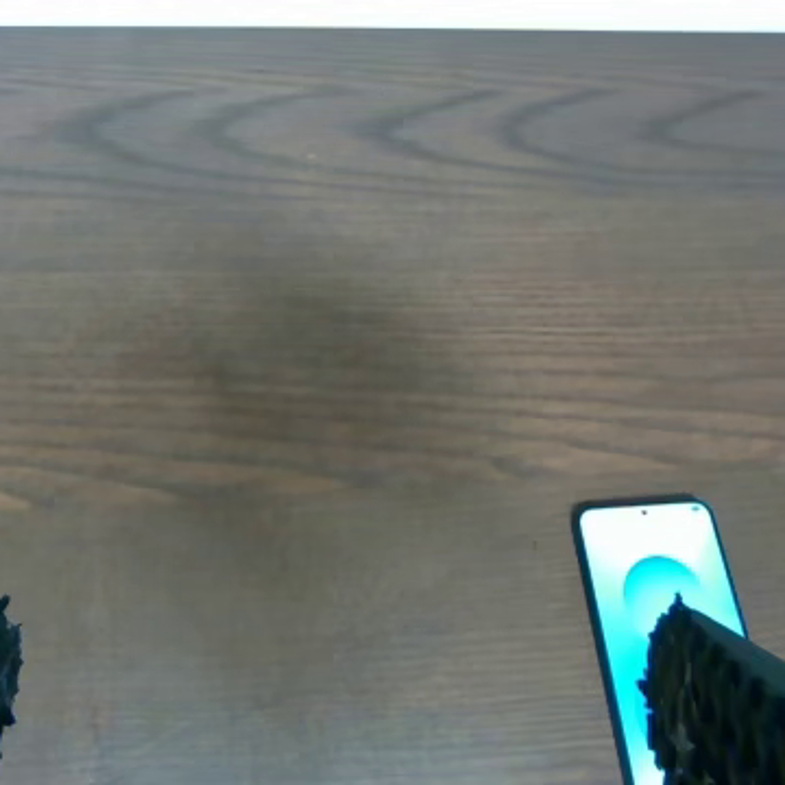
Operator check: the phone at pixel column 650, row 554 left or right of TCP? Right.
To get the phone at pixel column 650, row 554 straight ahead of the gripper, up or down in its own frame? Down.
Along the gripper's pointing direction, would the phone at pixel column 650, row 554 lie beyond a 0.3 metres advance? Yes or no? No.
